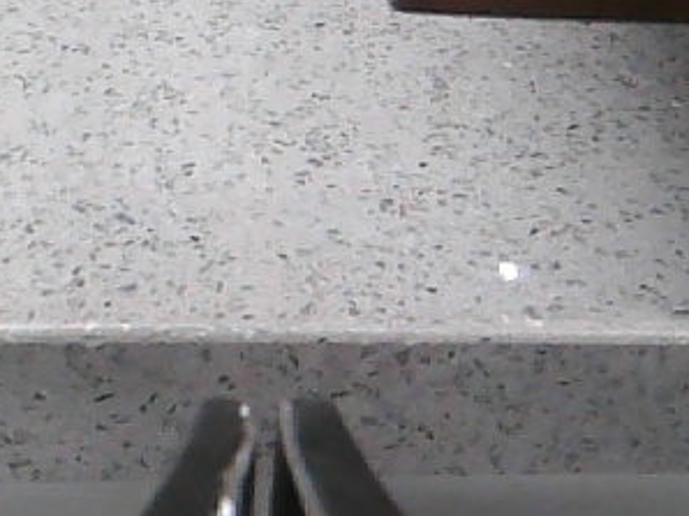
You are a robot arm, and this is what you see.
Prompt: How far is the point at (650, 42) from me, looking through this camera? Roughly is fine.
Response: The camera is separated from the point at (650, 42) by 11in.

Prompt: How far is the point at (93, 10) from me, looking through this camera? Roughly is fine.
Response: The camera is separated from the point at (93, 10) by 11in.

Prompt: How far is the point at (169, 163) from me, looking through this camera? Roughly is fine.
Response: The camera is separated from the point at (169, 163) by 9in.

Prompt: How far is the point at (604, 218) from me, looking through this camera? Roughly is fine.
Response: The camera is separated from the point at (604, 218) by 9in.

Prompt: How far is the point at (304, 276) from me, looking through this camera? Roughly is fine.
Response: The camera is separated from the point at (304, 276) by 8in.

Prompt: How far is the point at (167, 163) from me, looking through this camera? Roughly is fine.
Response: The camera is separated from the point at (167, 163) by 9in.

